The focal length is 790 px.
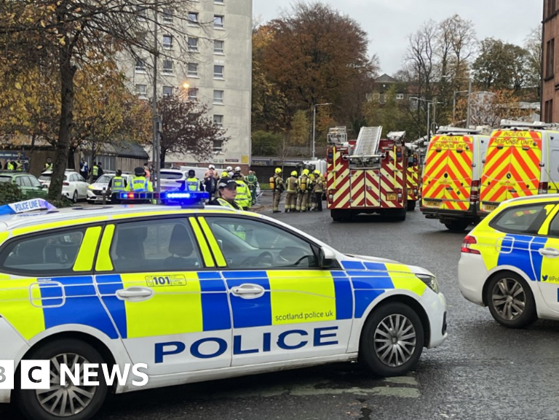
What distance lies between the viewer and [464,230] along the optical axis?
21307mm

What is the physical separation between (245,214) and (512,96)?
215 feet

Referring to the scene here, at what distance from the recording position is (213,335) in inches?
216

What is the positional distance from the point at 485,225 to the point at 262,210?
26.0 m

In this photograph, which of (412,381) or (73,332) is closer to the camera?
(73,332)

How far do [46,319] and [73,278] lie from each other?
0.33 metres

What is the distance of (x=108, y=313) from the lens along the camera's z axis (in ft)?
16.9

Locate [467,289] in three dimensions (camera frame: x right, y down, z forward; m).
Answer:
(2.04, 0.86, 8.52)

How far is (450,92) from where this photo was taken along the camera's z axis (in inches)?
2722

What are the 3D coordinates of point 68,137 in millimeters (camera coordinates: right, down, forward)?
(-5052, -1731, 19120)

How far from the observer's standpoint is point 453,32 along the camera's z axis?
67.9 m

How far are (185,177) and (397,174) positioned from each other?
1287 centimetres

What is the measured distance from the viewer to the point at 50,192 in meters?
19.5

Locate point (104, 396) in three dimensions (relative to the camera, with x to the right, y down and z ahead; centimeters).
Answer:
(-113, 120, 516)

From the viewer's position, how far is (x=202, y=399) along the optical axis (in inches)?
227

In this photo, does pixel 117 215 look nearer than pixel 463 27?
Yes

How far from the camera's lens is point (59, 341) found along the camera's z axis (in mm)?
5006

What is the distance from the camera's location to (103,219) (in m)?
5.45

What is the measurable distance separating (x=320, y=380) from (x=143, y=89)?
6145cm

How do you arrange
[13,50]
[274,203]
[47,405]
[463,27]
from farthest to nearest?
[463,27]
[274,203]
[13,50]
[47,405]

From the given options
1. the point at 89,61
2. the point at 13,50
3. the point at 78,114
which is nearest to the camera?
the point at 13,50

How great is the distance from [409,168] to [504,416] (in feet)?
86.0

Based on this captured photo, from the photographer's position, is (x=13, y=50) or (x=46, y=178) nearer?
(x=13, y=50)
